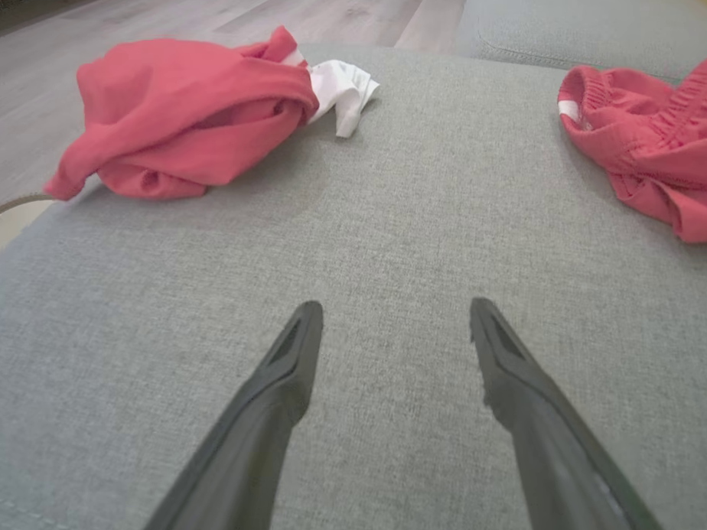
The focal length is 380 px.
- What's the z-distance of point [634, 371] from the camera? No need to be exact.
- 14 cm
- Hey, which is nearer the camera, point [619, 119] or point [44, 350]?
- point [44, 350]
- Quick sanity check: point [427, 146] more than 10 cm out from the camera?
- yes
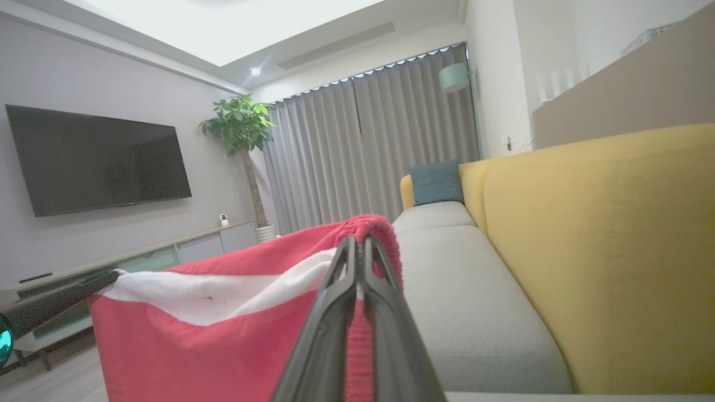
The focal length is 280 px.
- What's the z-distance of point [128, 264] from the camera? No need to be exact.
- 189 cm
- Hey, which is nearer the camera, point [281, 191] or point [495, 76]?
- point [495, 76]
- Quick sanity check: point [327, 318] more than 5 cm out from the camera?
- yes
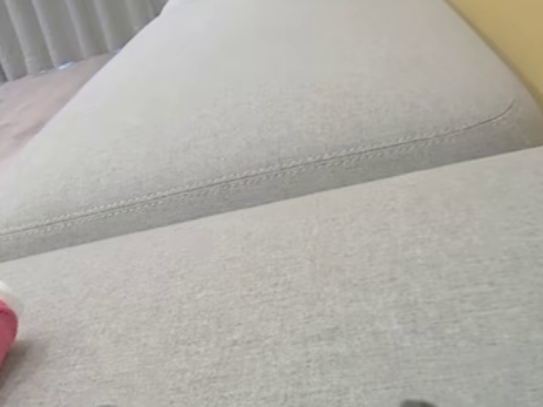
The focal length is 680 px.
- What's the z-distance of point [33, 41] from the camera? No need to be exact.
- 375 cm
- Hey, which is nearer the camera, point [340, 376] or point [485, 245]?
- point [340, 376]
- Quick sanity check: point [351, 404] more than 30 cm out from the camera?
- no
